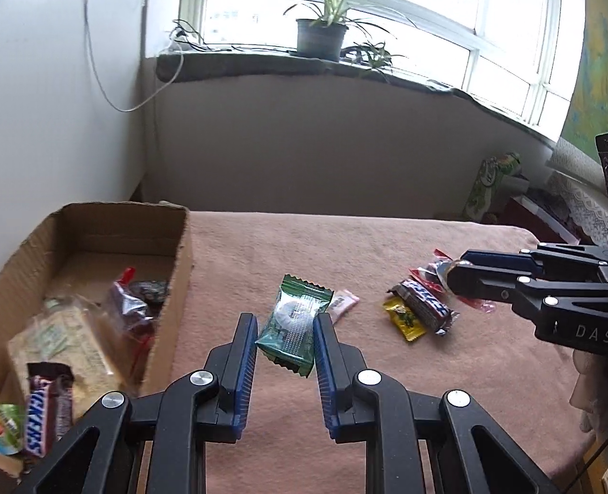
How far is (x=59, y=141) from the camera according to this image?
0.283 metres

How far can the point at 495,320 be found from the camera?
295 millimetres

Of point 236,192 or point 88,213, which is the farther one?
point 236,192

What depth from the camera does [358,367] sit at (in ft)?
0.284

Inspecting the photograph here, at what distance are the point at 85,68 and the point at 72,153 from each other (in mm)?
143

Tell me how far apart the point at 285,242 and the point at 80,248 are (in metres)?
0.247

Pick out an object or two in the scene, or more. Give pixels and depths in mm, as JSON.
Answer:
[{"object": "cracker pack", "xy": [65, 349], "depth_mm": 151}, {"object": "green snack packet", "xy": [294, 325], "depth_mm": 120}, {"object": "blanket-covered desk", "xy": [475, 358], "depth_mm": 249}]

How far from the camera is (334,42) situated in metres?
0.658

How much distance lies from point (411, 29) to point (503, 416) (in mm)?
1742

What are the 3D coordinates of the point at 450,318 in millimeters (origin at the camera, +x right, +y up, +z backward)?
(154, -74, -275)

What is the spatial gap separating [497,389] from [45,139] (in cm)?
58.8

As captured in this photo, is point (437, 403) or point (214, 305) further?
point (214, 305)

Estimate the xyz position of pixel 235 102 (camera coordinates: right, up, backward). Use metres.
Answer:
(-0.166, 0.360, -0.662)

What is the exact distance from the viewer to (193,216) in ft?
1.179

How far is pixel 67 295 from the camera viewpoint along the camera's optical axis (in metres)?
0.220

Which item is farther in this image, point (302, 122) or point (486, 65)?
point (486, 65)

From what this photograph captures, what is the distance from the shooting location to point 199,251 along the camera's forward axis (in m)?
0.315

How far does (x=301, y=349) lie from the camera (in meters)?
0.113
